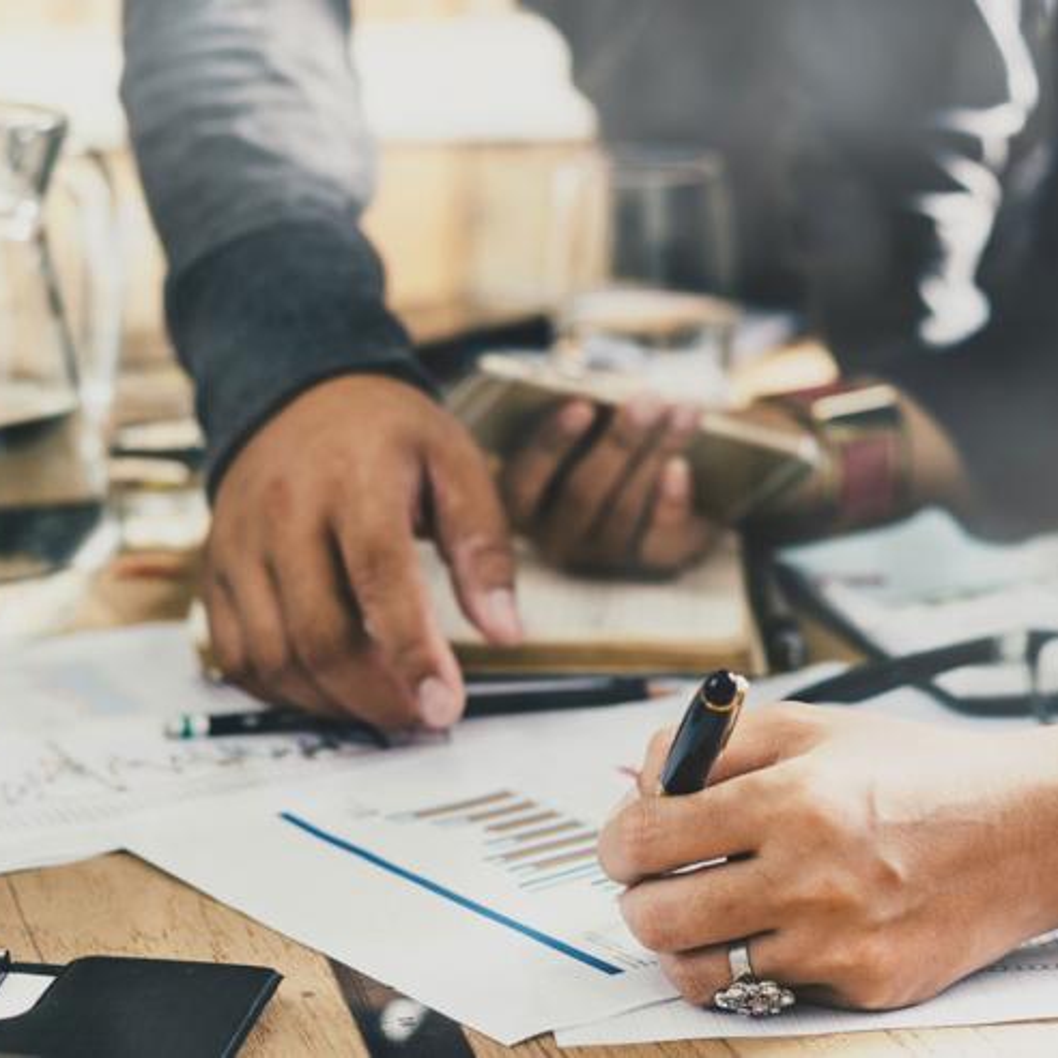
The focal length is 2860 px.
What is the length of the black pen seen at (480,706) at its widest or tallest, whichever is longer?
0.168 meters
